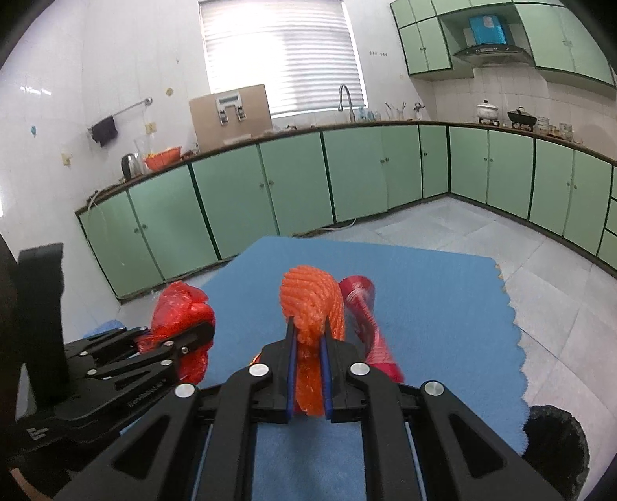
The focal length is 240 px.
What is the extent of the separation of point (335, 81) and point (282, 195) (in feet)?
4.287

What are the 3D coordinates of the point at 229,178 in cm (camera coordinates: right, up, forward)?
(-48.5, 44.2, 138.3)

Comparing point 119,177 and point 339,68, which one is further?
point 339,68

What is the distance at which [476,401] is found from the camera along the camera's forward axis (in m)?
0.163

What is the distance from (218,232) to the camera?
4.878 feet

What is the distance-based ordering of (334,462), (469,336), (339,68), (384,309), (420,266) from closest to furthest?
(334,462) → (469,336) → (384,309) → (420,266) → (339,68)

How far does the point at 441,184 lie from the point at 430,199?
0.679 feet

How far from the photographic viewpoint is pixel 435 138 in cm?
183.2

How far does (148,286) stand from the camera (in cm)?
142.0

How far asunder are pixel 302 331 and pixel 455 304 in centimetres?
28.1

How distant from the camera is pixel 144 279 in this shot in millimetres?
1391

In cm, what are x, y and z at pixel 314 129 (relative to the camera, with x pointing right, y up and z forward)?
(3.6, 79.7, 144.8)

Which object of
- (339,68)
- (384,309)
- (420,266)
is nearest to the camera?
(384,309)

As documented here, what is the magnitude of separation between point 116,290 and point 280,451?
179.3cm

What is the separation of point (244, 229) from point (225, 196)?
0.255 meters

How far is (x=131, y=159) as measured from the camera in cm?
131.5

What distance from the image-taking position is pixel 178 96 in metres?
1.415

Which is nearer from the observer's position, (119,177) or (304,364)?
(304,364)

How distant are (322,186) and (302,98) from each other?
912mm

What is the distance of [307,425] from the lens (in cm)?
19.1

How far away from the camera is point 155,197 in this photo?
1.239 metres

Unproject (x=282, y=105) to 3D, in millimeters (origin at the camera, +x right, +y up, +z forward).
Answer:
(-221, 1233, 1771)

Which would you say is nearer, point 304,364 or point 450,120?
point 304,364
